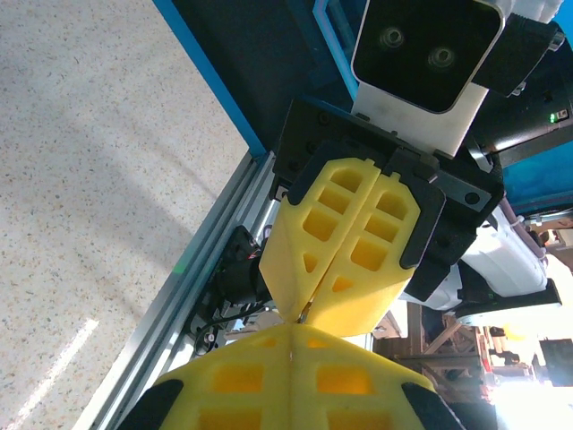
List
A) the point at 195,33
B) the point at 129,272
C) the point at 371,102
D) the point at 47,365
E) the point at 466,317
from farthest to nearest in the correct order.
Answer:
the point at 195,33 → the point at 466,317 → the point at 129,272 → the point at 47,365 → the point at 371,102

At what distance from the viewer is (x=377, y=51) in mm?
134

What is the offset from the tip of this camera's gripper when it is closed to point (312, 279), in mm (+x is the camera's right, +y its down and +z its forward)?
(7, -14, 14)

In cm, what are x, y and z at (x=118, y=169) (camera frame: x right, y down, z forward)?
(-19.9, -5.3, 41.2)

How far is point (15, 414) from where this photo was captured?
0.280m

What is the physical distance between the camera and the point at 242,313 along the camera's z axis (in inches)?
18.16

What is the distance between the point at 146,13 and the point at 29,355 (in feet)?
1.544

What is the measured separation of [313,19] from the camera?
55.1 centimetres

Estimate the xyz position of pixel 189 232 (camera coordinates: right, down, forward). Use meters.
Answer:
(-0.135, 0.025, 0.486)

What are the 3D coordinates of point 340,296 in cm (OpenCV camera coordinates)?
(1.7, 2.5, 10.7)

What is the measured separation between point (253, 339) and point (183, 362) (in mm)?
403

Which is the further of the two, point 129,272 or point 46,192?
point 129,272

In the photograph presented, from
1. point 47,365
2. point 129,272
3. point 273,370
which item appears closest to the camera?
point 273,370

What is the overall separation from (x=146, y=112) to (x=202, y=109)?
0.121 m

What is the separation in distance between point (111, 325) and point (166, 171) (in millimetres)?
210

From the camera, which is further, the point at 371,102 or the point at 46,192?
the point at 46,192

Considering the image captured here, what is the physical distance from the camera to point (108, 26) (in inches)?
17.67

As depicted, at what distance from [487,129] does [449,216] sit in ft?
0.220

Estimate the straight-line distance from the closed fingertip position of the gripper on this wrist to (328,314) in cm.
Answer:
1.8

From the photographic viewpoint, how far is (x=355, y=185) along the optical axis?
13.6cm

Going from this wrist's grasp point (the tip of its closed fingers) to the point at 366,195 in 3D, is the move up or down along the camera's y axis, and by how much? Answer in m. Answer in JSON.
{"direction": "up", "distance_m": 0.041}

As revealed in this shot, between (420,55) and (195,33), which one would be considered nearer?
(420,55)

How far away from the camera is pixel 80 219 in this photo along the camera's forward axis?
36.0 centimetres

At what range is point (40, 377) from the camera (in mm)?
299

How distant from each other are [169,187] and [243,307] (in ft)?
0.665

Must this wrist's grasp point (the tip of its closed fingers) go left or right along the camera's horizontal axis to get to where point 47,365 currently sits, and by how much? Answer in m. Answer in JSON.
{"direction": "left", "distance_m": 0.213}

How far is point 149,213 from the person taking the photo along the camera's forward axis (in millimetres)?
435
